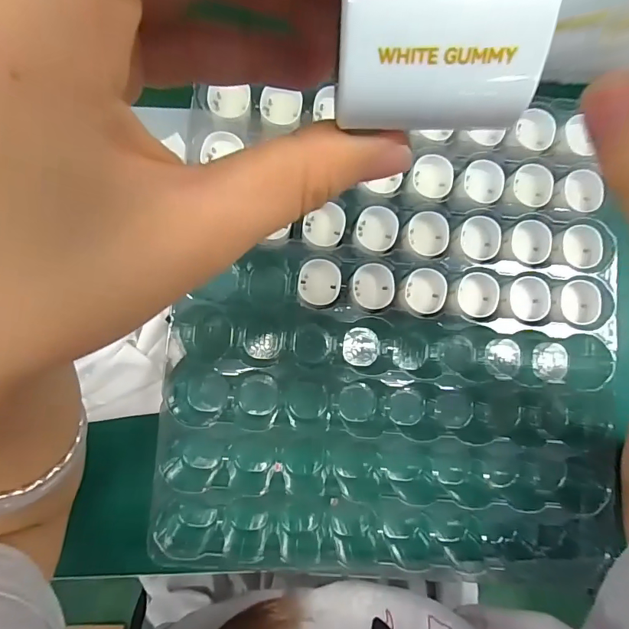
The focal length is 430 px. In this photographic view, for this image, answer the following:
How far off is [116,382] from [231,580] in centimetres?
22.3

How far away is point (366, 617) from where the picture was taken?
267 mm

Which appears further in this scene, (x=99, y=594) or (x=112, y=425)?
(x=99, y=594)

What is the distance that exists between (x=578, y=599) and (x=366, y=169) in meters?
0.33

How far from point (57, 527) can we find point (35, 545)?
0.02 metres

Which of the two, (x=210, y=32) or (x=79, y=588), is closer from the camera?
(x=210, y=32)

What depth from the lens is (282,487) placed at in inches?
12.22

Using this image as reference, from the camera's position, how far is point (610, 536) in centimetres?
28.4

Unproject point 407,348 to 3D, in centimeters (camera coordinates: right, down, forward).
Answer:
(7.2, 2.6, 32.8)

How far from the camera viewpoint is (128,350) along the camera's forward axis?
0.964ft

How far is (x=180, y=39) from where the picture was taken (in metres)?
0.10

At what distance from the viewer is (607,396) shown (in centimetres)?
28.8

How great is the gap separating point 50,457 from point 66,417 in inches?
0.72

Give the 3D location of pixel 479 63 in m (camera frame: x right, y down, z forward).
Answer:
(0.029, -0.044, 0.076)

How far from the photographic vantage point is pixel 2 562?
19.8 centimetres

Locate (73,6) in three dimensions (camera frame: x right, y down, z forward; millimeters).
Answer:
(-29, -37, 51)

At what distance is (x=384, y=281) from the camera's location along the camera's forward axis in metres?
0.30

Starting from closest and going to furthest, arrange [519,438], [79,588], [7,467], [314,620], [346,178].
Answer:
[346,178]
[7,467]
[314,620]
[519,438]
[79,588]

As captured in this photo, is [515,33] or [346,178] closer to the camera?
[515,33]

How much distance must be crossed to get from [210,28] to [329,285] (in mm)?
206

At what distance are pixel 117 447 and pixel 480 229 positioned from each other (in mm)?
300

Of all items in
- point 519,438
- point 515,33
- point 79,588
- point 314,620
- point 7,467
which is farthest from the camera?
point 79,588

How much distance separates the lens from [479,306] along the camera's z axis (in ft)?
0.99
